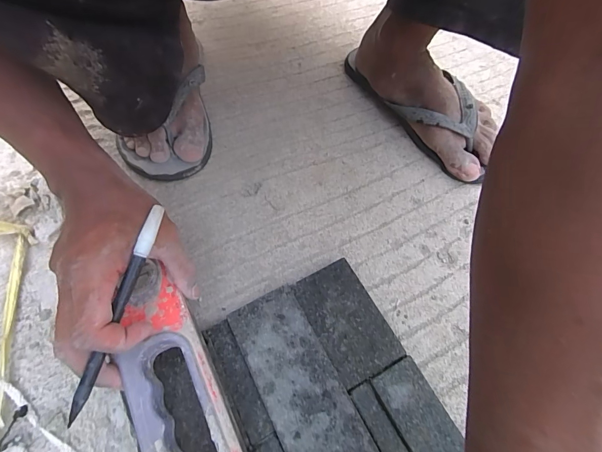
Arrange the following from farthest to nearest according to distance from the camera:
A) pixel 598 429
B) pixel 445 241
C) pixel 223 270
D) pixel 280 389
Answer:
1. pixel 445 241
2. pixel 223 270
3. pixel 280 389
4. pixel 598 429

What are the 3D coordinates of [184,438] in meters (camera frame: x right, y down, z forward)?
(-0.085, 0.155, 0.245)

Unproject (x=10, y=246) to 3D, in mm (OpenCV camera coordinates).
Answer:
(-293, 21, 338)

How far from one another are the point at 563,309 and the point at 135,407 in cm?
24.5

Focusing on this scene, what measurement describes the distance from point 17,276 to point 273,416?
0.269m

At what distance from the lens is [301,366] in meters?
0.267

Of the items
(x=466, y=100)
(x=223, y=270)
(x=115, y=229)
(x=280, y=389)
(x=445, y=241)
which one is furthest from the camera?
(x=466, y=100)

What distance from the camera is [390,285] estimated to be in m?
0.330

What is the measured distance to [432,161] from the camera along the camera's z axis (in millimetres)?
409

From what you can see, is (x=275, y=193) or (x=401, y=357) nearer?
(x=401, y=357)

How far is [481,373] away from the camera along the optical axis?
15.1cm

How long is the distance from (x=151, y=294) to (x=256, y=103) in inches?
11.16

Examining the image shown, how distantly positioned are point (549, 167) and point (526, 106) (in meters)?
0.030

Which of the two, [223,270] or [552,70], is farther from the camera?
[223,270]

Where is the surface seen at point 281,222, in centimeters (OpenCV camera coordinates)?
(-2.0, -0.3, 35.5)

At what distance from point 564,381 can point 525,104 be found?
4.28 inches

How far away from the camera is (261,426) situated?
25.5 cm

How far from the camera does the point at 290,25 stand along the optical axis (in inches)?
20.61

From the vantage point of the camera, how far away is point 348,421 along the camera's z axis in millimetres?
249

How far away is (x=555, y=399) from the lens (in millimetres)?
124

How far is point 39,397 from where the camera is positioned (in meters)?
0.275

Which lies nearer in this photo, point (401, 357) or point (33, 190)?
point (401, 357)

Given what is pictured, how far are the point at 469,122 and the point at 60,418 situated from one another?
48.5 cm
